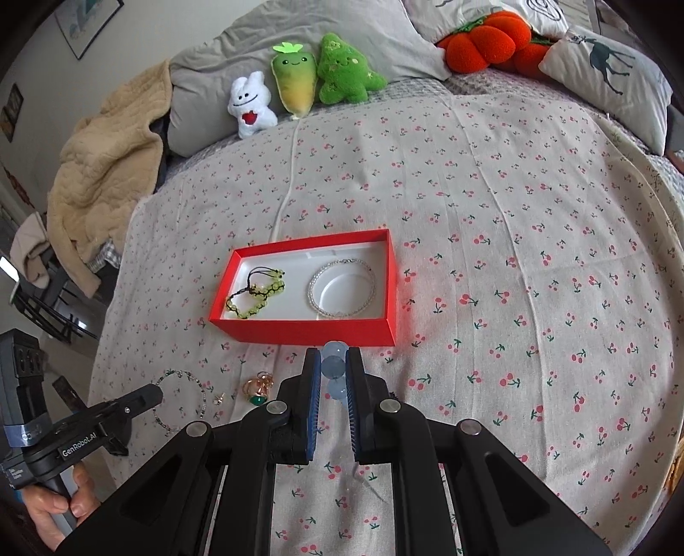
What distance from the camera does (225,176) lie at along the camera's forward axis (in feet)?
1.537

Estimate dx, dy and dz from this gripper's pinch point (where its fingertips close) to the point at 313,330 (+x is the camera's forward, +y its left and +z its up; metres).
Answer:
(0.091, 0.019, 0.001)

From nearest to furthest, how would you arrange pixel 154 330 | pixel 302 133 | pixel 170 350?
pixel 170 350
pixel 154 330
pixel 302 133

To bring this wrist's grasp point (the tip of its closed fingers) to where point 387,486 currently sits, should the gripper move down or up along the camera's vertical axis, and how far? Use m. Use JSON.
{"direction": "down", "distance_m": 0.115}

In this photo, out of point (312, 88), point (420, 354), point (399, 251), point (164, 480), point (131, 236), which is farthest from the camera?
point (131, 236)

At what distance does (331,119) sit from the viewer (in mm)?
421

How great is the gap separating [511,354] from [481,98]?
1.552 feet

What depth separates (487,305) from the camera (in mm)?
213

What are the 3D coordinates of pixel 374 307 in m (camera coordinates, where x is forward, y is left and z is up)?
(0.220, -0.033, -0.015)

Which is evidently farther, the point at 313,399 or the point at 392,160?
the point at 392,160

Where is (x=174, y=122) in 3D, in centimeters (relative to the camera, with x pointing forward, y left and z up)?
(63.2, 54.2, 56.2)

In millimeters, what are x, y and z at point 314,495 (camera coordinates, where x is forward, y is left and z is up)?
(170, 17, -173)

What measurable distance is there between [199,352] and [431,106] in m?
0.538

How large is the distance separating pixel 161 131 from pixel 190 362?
2.929 feet

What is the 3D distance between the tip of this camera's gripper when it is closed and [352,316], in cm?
9.7

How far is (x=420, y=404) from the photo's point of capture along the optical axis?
0.191 m

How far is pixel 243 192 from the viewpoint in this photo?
0.443m

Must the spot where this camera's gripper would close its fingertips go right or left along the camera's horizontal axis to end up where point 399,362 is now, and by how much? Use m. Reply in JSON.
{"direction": "right", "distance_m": 0.056}

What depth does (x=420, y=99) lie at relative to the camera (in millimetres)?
385

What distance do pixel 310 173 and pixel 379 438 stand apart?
414 millimetres

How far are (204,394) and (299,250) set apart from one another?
7.85 inches

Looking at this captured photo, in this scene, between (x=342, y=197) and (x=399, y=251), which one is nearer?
(x=399, y=251)

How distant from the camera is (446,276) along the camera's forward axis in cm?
24.4

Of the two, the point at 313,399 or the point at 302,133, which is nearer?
the point at 313,399

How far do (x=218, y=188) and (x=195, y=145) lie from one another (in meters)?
0.438

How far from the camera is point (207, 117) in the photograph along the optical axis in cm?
61.1

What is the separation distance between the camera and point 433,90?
1.546ft
